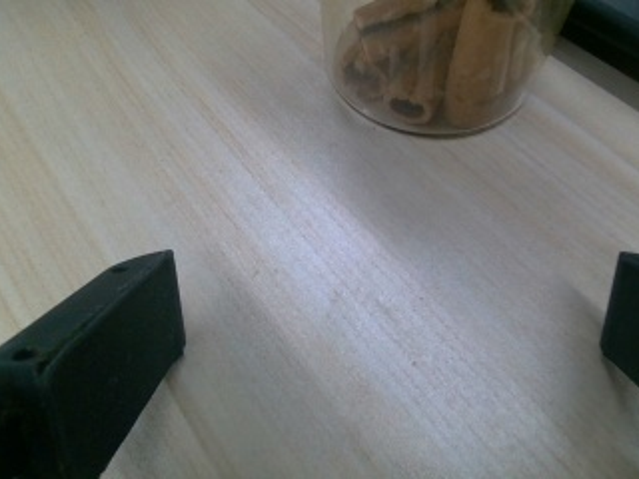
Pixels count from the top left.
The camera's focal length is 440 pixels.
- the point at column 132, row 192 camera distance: 4.7 in.
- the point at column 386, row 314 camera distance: 3.9 in.
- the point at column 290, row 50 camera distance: 5.5 in.
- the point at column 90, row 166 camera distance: 4.9 in.
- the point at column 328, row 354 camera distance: 3.8 in.
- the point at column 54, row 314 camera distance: 2.5 in.
